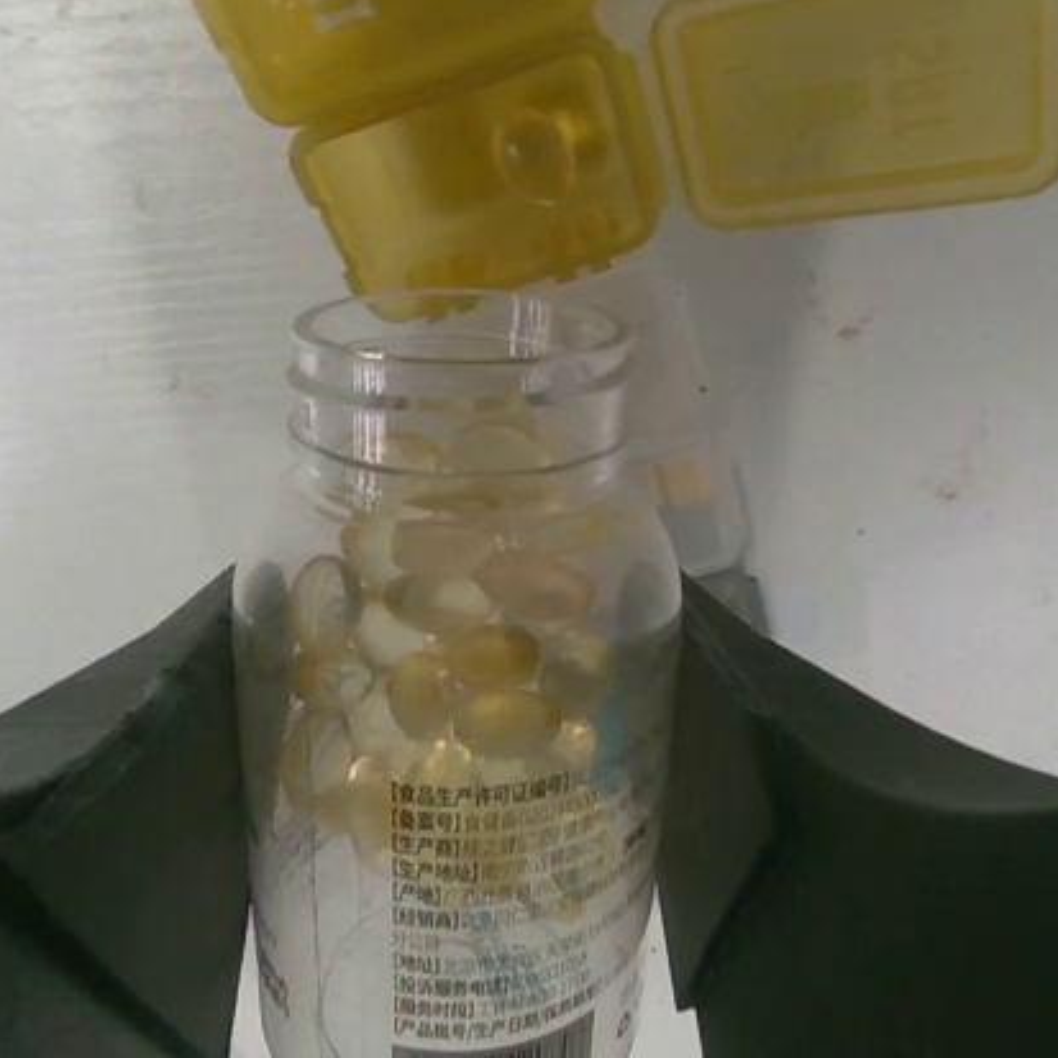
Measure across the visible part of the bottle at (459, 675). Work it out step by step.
True size ≈ 4.7 cm
Opposite edges: (239, 675), (675, 675)
Size in the image = 675 - 239 = 436 px
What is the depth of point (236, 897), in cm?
11.4
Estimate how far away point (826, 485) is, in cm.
17.5
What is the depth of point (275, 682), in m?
0.10
